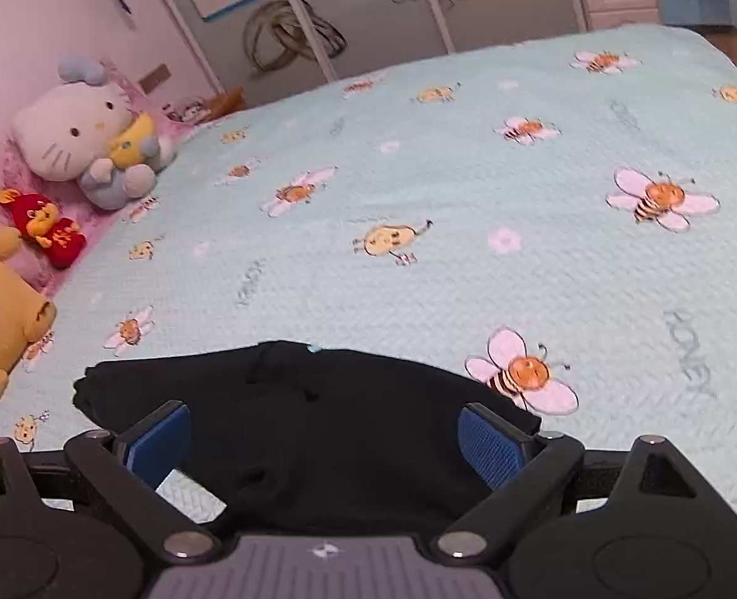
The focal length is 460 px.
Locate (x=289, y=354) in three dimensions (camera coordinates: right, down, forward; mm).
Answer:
(-113, 78, 655)

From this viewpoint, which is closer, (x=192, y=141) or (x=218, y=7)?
(x=192, y=141)

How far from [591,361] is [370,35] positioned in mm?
2142

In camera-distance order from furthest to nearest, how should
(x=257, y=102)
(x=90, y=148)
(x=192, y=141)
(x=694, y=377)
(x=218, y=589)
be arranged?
1. (x=257, y=102)
2. (x=192, y=141)
3. (x=90, y=148)
4. (x=694, y=377)
5. (x=218, y=589)

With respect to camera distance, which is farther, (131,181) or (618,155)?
(131,181)

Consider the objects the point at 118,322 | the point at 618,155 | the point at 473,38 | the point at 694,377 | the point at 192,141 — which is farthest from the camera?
the point at 473,38

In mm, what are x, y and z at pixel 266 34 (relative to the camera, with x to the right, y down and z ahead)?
(-522, -1425, 2174)

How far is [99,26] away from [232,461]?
7.213ft

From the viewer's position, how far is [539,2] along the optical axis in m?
1.732

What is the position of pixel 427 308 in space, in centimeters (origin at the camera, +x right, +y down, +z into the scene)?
(8.3, 1.3, 65.6)

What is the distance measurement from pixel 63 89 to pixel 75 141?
24.1cm

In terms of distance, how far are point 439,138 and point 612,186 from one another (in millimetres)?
416

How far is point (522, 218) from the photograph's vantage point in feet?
2.318

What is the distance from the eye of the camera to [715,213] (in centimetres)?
55.5

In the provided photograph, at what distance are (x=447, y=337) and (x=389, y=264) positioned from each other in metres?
0.189

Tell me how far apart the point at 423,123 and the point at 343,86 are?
1.763 ft

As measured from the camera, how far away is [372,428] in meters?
0.524

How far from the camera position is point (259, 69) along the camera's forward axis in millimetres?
2346

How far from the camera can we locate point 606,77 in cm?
90.5

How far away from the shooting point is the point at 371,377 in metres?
0.576

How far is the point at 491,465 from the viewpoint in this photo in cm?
11.5

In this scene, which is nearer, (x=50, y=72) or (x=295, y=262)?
(x=295, y=262)

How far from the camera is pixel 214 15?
2.114 metres
